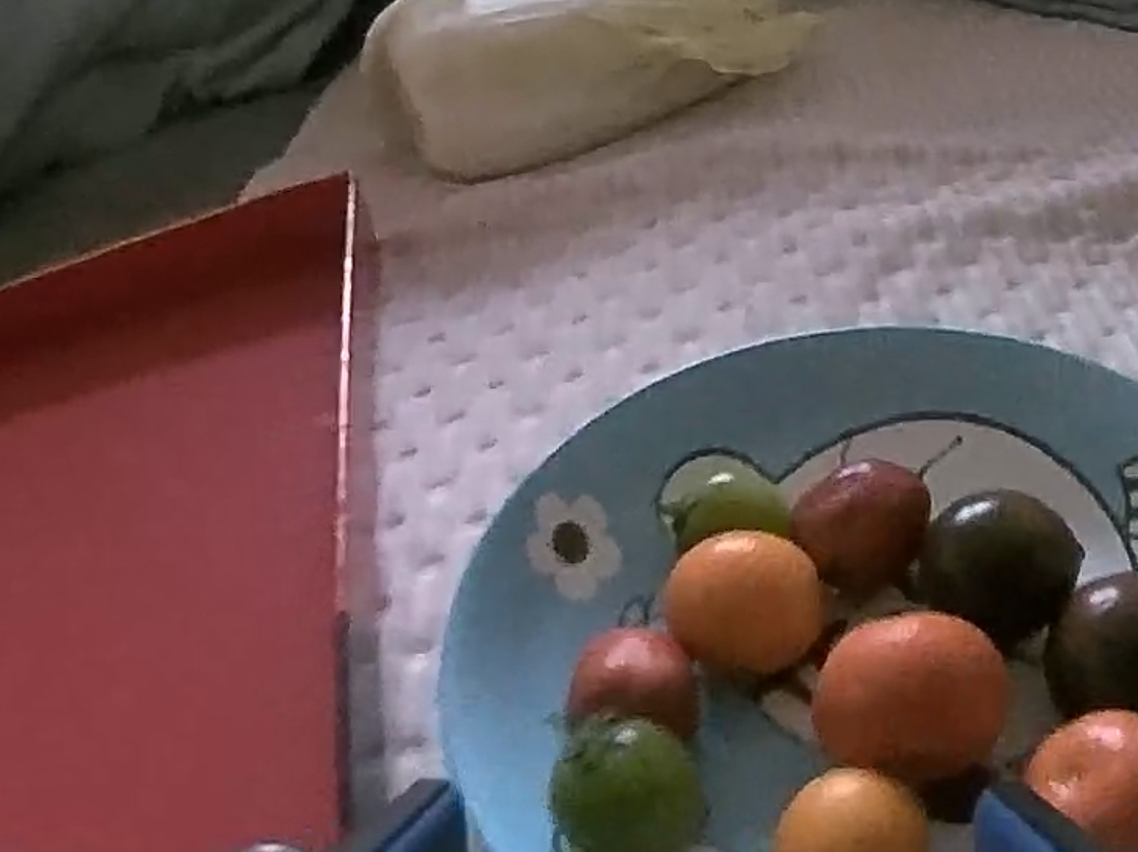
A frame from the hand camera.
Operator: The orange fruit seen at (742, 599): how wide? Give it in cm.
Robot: 4 centimetres
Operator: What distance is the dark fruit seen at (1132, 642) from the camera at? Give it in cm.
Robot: 23 centimetres
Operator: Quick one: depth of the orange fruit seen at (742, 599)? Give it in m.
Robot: 0.26 metres
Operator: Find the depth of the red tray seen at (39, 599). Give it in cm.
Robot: 31 centimetres
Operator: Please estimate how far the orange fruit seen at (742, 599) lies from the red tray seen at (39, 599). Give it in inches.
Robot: 9 inches
